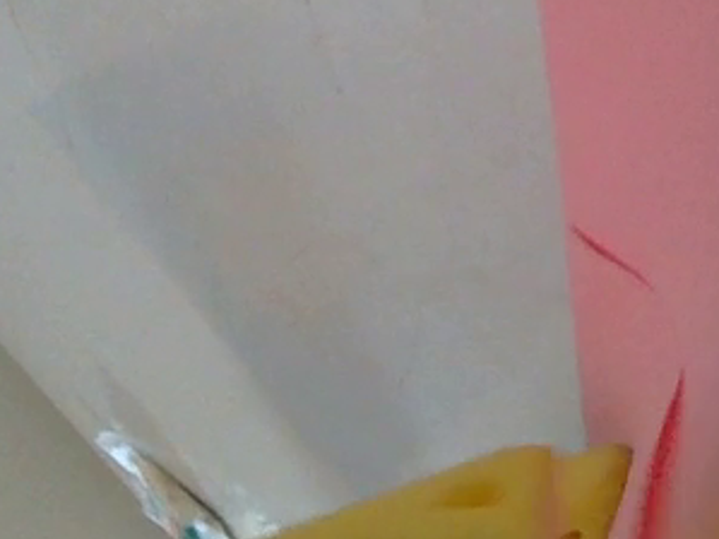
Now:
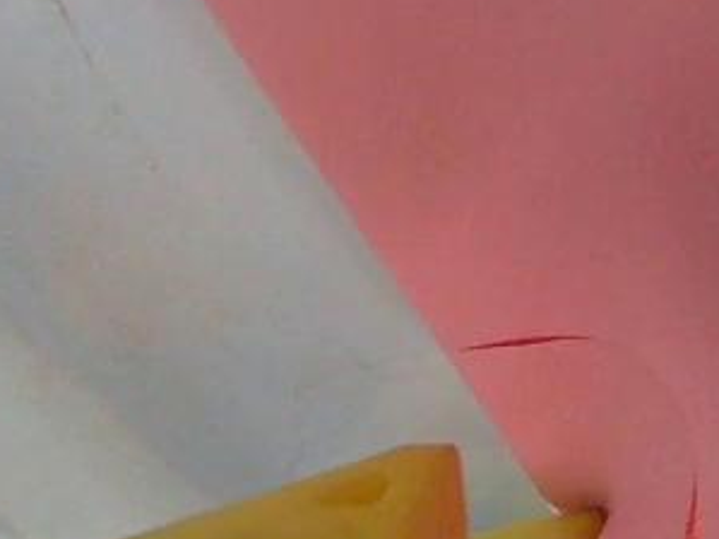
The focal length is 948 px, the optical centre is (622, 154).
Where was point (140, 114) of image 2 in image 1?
[334, 45]
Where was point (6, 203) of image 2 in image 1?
[217, 119]
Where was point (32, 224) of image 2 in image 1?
[234, 139]
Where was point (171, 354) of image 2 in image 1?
[323, 263]
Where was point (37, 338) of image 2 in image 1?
[217, 244]
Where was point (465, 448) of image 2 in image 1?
[547, 362]
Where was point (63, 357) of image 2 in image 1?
[235, 263]
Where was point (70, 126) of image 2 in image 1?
[280, 53]
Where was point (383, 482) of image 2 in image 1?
on the gripper
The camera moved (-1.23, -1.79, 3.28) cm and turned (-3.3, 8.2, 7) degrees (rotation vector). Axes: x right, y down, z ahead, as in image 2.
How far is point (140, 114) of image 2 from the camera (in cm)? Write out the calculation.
Same point in image 1: (334, 45)
Lens distortion: small
Without the rotation = (334, 45) rotated by (3.3, -8.2, -7) degrees = (160, 28)
Disparity in y = 28 - 114 = -86 px
Pixels from centre = 28 - 154 = -126 px
Depth = (focal length × move down - pixels from centre × move ahead) / disparity = (948 × (-1.79) - (-126) × 3.28) / (-86) = (-1696.92 - (-413.28)) / (-86) = -1283.64 / (-86) = 14.9 cm
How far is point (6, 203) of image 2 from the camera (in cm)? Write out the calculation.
Same point in image 1: (217, 119)
Lens distortion: too large to triangulate
Estimated depth ≈ 19.5 cm
